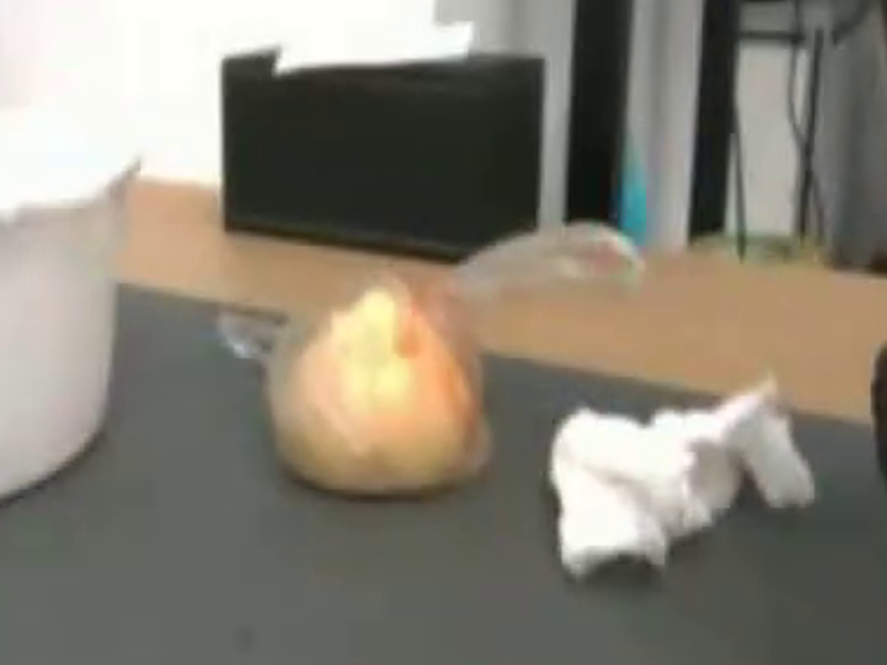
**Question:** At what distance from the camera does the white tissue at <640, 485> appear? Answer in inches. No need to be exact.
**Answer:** That's 16 in.

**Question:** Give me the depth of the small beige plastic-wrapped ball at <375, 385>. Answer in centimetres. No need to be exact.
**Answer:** Looks like 43 cm.

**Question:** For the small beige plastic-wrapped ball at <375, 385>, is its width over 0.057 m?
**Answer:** yes

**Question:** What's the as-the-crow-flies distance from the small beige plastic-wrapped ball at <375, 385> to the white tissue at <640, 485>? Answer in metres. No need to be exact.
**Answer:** I'd say 0.10 m.

